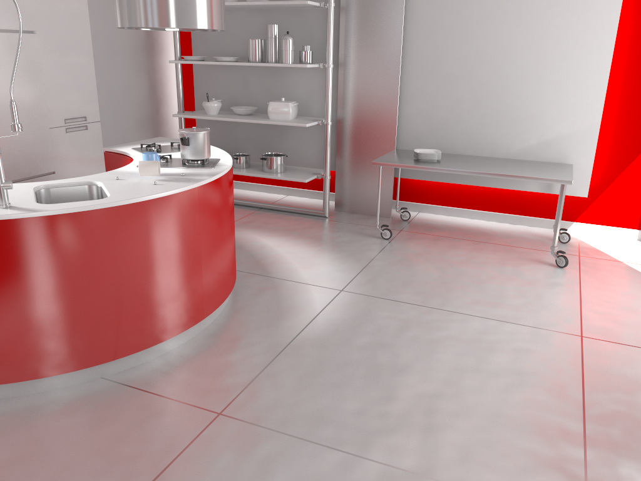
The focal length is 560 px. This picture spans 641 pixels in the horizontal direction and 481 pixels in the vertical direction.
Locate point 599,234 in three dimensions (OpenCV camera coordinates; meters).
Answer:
(2.55, -0.05, 5.07)

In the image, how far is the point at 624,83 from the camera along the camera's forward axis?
4669 mm

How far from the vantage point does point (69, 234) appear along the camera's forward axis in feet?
7.96

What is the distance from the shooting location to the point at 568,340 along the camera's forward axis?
3.18m

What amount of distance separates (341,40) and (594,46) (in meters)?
2.14

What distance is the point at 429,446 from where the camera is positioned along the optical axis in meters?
2.30

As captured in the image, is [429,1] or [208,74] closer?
[429,1]

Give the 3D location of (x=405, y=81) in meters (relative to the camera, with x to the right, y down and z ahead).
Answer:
(0.78, -1.46, 5.09)

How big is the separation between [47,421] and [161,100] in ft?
14.5

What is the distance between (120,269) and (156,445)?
825mm

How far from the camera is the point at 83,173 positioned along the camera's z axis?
5.27m

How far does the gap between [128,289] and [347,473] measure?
133 centimetres

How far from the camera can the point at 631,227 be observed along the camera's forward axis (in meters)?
4.97

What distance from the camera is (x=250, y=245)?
15.2ft

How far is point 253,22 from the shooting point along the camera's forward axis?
5.51 metres

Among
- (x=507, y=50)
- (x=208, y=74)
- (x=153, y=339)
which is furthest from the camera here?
(x=208, y=74)

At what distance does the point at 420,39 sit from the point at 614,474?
12.7ft

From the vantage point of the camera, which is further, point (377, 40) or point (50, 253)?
point (377, 40)

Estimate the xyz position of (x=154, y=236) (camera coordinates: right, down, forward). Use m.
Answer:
(-0.81, -0.02, 2.71)

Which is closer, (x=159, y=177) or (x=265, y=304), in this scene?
(x=159, y=177)

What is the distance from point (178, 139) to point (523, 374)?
294cm

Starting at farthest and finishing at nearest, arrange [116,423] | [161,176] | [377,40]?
1. [377,40]
2. [161,176]
3. [116,423]

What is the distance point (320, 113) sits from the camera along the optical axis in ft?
18.1
